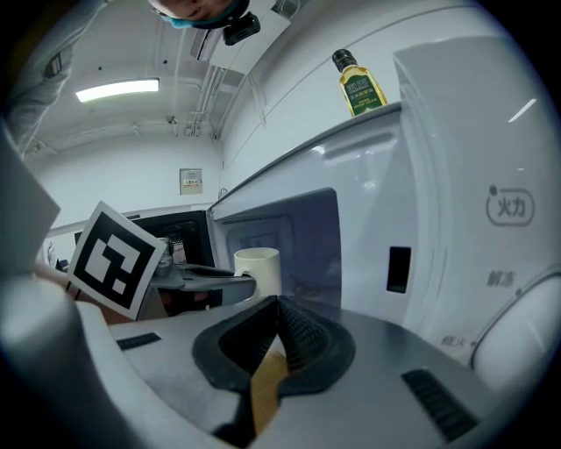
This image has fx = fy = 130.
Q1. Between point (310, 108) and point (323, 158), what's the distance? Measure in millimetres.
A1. Straight line: 1153 millimetres.

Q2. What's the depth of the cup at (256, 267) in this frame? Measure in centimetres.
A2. Somewhere near 18.7 centimetres.

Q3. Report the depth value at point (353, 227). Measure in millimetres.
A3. 63 millimetres or so.

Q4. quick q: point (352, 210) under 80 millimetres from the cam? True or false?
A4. true

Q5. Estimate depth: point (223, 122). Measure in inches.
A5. The camera is 83.8 inches from point (223, 122).

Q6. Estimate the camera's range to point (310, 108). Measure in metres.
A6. About 0.783 metres from the camera.

